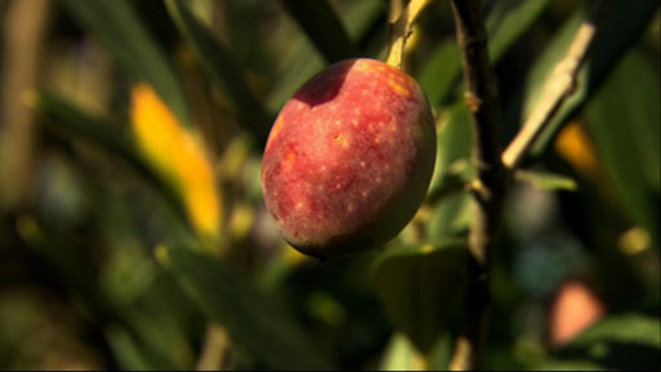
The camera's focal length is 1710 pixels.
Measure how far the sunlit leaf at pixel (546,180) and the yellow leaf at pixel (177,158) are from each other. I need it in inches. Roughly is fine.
Around 3 inches, point to point.
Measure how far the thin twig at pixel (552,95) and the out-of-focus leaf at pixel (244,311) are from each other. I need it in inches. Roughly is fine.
Around 2 inches, point to point.
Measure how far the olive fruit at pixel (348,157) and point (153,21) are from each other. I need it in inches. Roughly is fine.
Around 5 inches, point to point.
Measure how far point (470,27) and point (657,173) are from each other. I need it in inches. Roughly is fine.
Around 3 inches, point to point.
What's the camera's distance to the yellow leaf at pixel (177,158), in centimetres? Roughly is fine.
27 centimetres, roughly.
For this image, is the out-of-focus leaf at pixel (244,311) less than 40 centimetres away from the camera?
Yes.
